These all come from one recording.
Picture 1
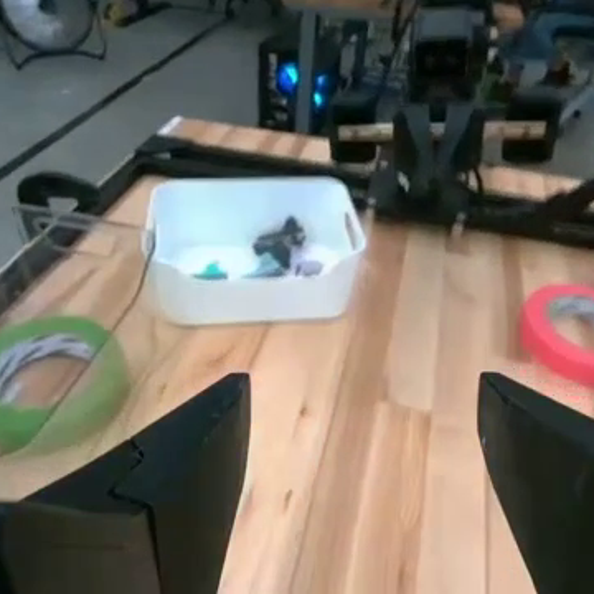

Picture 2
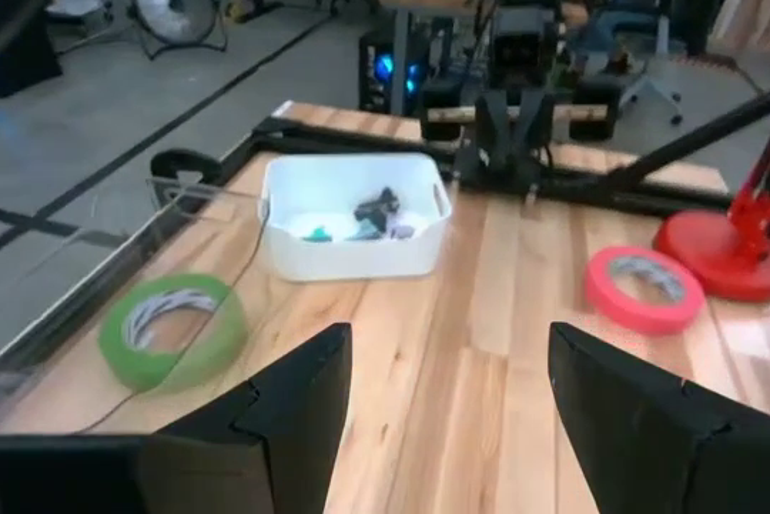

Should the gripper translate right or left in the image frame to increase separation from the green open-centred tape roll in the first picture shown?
right
